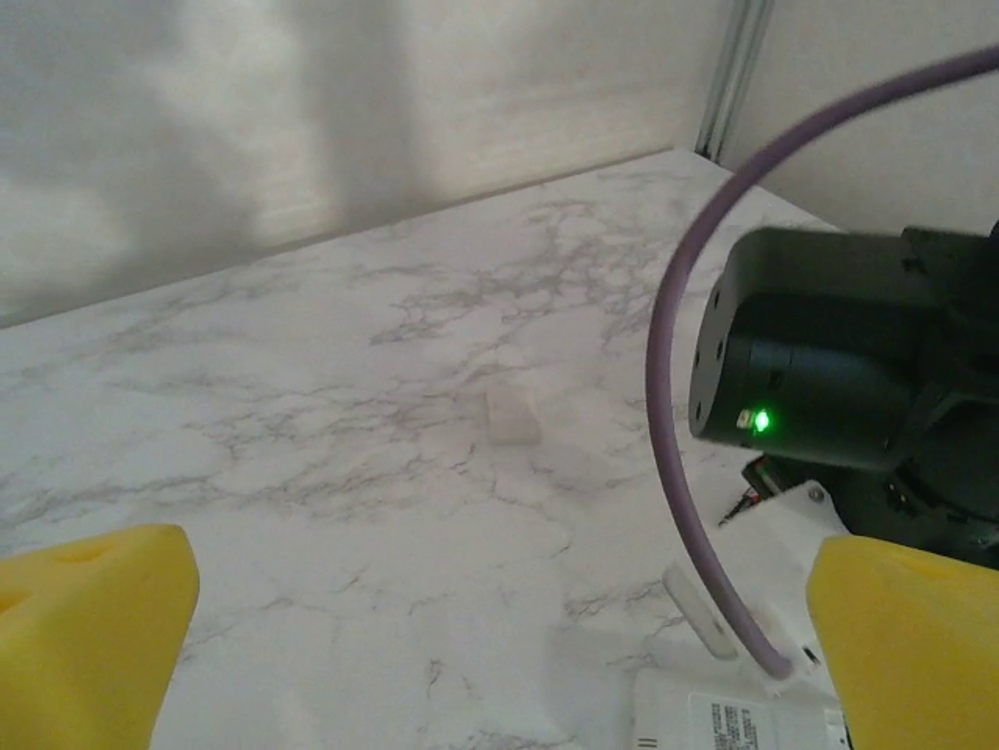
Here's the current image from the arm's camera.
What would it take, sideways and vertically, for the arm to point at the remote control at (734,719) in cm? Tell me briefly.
Shift 11.4 cm right and 22.3 cm down.
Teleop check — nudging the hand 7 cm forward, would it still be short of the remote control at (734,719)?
yes
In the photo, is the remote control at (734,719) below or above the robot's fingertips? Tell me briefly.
The remote control at (734,719) appears below the robot's fingertips in the photo.
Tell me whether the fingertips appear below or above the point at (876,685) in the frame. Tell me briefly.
In the frame, the fingertips are above the point at (876,685).
